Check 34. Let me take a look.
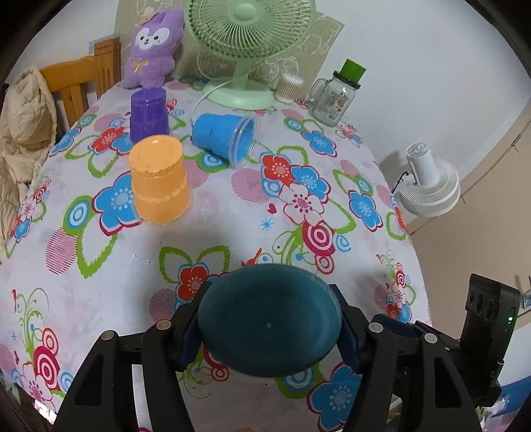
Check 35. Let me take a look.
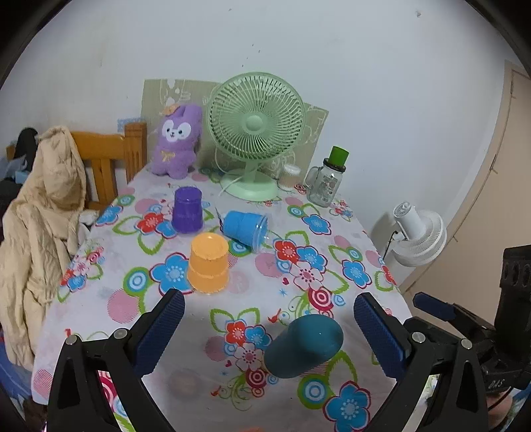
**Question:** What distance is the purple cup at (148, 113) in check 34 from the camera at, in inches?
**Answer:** 8.2 inches

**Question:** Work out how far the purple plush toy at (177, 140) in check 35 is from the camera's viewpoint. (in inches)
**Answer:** 19.1 inches

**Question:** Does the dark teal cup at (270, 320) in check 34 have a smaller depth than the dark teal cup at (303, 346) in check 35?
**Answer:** Yes

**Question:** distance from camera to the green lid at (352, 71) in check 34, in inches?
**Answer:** 12.9 inches

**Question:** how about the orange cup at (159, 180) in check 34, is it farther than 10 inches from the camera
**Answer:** No

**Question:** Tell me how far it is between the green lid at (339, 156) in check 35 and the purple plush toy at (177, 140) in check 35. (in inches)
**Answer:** 18.1 inches

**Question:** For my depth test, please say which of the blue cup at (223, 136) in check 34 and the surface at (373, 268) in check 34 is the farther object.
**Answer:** The surface at (373, 268) in check 34

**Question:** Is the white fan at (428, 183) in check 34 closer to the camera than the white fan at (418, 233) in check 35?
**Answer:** Yes

